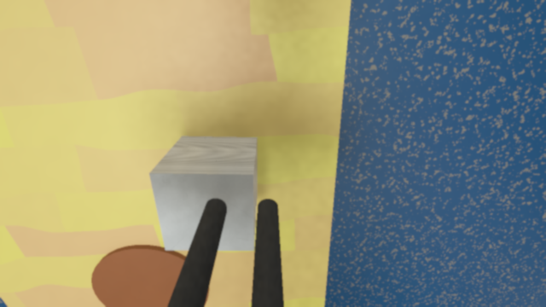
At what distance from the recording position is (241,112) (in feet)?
0.47

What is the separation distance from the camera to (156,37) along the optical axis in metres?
0.12

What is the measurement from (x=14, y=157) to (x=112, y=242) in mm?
81

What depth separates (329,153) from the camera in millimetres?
154

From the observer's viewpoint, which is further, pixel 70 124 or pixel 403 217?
pixel 403 217

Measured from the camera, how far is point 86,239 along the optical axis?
17.9cm

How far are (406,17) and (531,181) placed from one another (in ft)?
0.49

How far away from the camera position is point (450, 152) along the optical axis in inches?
6.21

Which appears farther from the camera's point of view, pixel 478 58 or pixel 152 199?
pixel 152 199

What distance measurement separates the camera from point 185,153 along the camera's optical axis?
12.5 cm

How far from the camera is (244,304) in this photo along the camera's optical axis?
0.21 meters

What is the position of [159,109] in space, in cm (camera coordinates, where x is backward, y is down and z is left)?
(-14.0, -2.5, 6.4)

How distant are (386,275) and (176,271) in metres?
0.17

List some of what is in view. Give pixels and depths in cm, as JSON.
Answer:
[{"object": "coaster", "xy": [137, 276], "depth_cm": 19.1}, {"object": "cube", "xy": [202, 181], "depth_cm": 10.8}]

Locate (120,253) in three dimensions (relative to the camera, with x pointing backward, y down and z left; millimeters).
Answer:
(-180, 74, 112)

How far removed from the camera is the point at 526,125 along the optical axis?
0.15 m

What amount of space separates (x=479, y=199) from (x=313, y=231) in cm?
12.0
